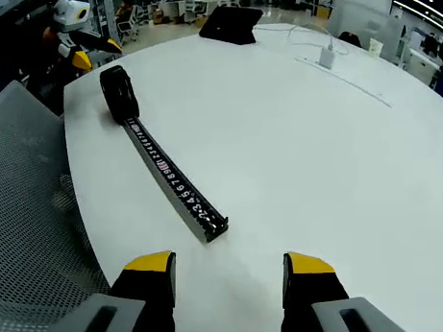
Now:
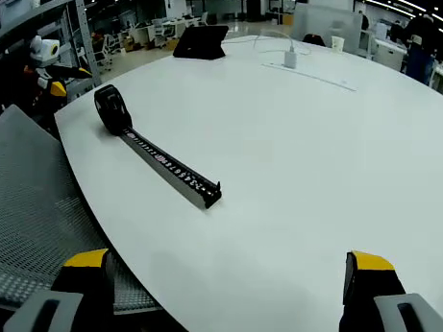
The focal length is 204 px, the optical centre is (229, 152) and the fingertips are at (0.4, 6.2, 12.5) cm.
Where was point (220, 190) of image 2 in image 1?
[226, 225]
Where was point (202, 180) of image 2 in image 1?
[207, 207]
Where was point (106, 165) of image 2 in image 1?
[106, 162]
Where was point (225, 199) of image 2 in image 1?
[230, 234]
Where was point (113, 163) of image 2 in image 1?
[114, 161]
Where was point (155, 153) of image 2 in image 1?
[158, 156]
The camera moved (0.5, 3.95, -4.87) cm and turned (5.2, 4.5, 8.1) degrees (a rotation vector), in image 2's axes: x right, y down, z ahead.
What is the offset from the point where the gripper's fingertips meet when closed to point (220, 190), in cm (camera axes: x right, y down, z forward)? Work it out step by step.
In image 1: (226, 225)
Lens distortion: small
Corrected for the turn = (226, 225) rotated by (-5.2, -4.5, -8.1) degrees = (222, 248)
Disparity in y = 248 − 190 = 58 px
Pixels from centre = 248 − 152 = 96 px
Depth = (focal length × move down − pixels from centre × move ahead) ÷ disparity = (204 × 3.95 − 96 × (-4.87)) ÷ 58 = (805.8 − (-467.52)) ÷ 58 = 1273.32 ÷ 58 = 22.0 cm
Right of the camera ≈ -1.1 cm
Down from the camera ≈ 4.2 cm
Offset = (right, down, depth) − fingertips = (-1.1, 4.2, 22.0) − (0.4, 6.2, 12.5) = (-1.5, -2.0, 9.5) cm
Between the fingers? no
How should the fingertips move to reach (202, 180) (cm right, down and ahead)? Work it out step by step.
In image 1: (207, 207)
Lens distortion: small
Corrected for the turn = (207, 207) rotated by (-5.2, -4.5, -8.1) degrees = (199, 232)
Disparity in y = 232 − 180 = 52 px
Pixels from centre = 232 − 152 = 80 px
Depth = (focal length × move down − pixels from centre × move ahead) ÷ disparity = (204 × 3.95 − 80 × (-4.87)) ÷ 52 = (805.8 − (-389.6)) ÷ 52 = 1195.4 ÷ 52 = 23.0 cm
Right of the camera ≈ -3.2 cm
Down from the camera ≈ 3.3 cm
Offset = (right, down, depth) − fingertips = (-3.2, 3.3, 23.0) − (0.4, 6.2, 12.5) = (-3.6, -2.9, 10.5) cm
Between the fingers? no
